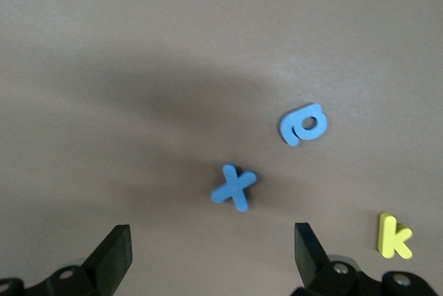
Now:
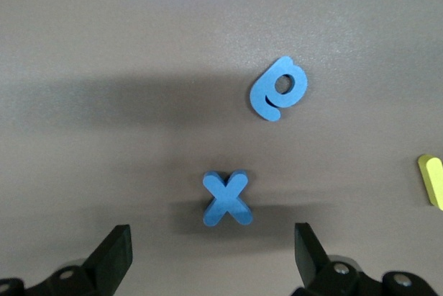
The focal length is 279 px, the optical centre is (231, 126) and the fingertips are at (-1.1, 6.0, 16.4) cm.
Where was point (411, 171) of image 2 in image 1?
[373, 220]
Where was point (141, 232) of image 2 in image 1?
[157, 195]
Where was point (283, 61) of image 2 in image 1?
[315, 107]
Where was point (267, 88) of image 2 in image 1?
[295, 121]
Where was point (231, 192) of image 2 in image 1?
[239, 183]
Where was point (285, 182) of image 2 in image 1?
[280, 192]
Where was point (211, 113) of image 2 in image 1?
[248, 121]
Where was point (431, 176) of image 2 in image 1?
[385, 229]
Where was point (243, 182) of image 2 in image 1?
[251, 180]
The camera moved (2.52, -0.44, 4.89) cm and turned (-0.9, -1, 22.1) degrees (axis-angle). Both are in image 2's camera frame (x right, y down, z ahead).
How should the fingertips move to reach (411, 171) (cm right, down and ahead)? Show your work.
Same point in image 1: (373, 220)
Lens distortion: small
With the camera's turn undone = (373, 220) rotated by (0.9, 1, -22.1) degrees = (403, 155)
Disparity in y = 155 - 171 = -16 px
Pixels from centre = 155 - 126 = 29 px
Depth = (focal length · move down - pixels from centre · move ahead) / disparity = (279 · (-0.44) - 29 · 4.89) / (-16) = (-122.76 - 141.81) / (-16) = -264.57 / (-16) = 16.5 cm
Right of the camera = (x - centre x) · depth / focal length = (411 - 231) · 16.5 / 279 = 10.6 cm
Down from the camera = (y - centre y) · depth / focal length = (171 - 126) · 16.5 / 279 = 2.7 cm
From the fingertips = (right, down, depth) - fingertips = (10.6, 2.7, 16.5) - (-1.1, 6.0, 16.4) = (11.7, -3.3, 0.1) cm
If I closed now, would that point be between the fingertips? no
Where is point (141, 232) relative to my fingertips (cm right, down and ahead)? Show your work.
Same point in image 1: (157, 195)
Lens distortion: small
With the camera's turn undone = (157, 195) rotated by (0.9, 1, -22.1) degrees = (193, 212)
Disparity in x = 193 - 141 = 52 px
Pixels from centre = 193 - 231 = -38 px
Depth = (focal length · move right - pixels from centre · move ahead) / disparity = (279 · 2.52 - (-38) · 4.89) / 52 = (703.08 - (-185.82)) / 52 = 888.9 / 52 = 17.1 cm
Right of the camera = (x - centre x) · depth / focal length = (141 - 231) · 17.1 / 279 = -5.5 cm
Down from the camera = (y - centre y) · depth / focal length = (232 - 126) · 17.1 / 279 = 6.5 cm
From the fingertips = (right, down, depth) - fingertips = (-5.5, 6.5, 17.1) - (-1.1, 6.0, 16.4) = (-4.4, 0.5, 0.7) cm
If I closed now, would that point be between the fingertips? maybe
